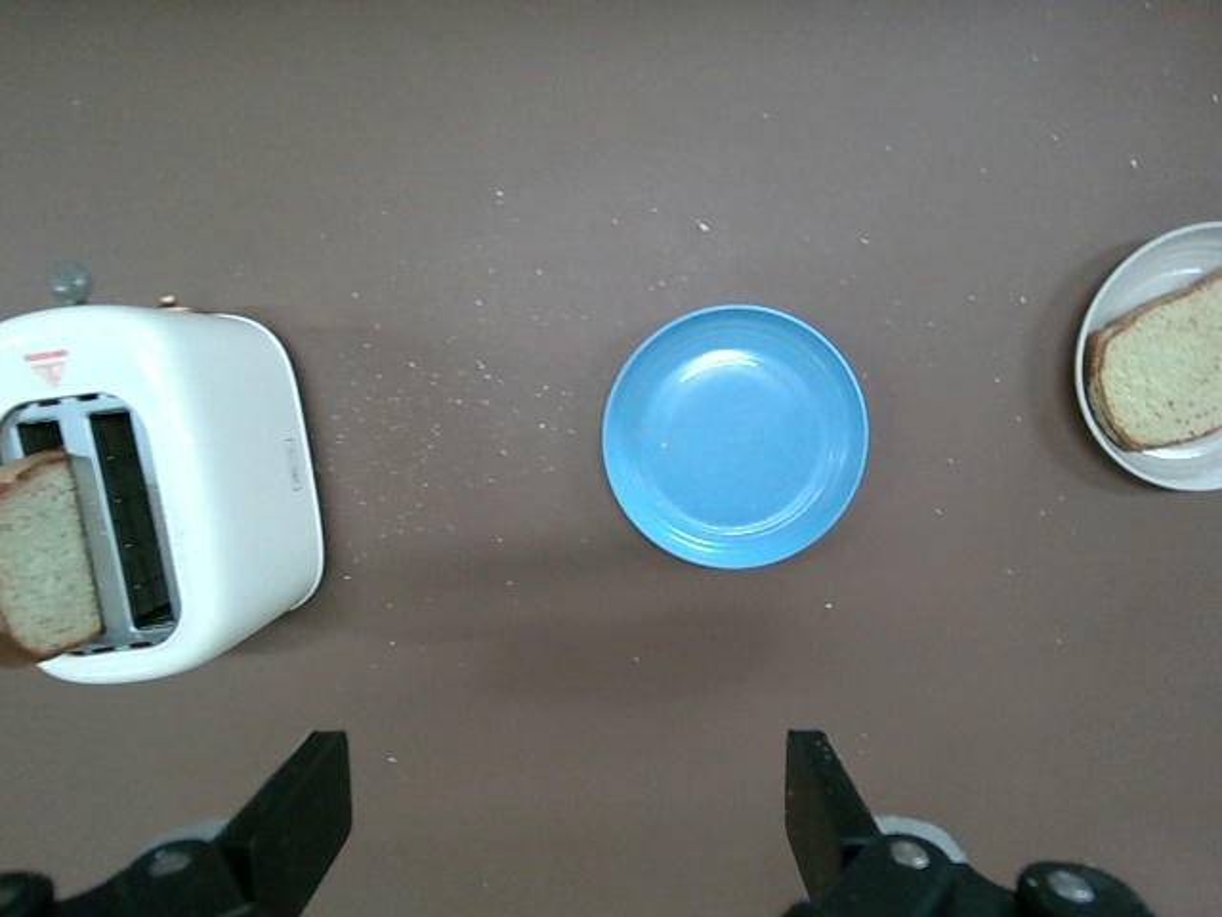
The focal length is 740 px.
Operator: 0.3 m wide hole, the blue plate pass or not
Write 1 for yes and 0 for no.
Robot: 1
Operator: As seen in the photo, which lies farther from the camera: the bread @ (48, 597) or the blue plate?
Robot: the blue plate
